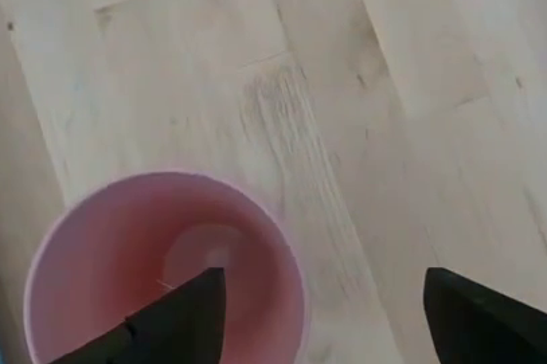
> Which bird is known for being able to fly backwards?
The hummingbird
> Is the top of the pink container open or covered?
Open
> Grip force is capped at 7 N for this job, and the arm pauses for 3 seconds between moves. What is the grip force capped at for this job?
The grip force is capped at 7 N.
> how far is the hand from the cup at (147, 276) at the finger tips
Around 12.3 cm.
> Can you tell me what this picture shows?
A pink cup sits on a pale wooden surface, seen from above with two dark gripper fingers at the bottom edge.
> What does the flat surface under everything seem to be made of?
Light wood
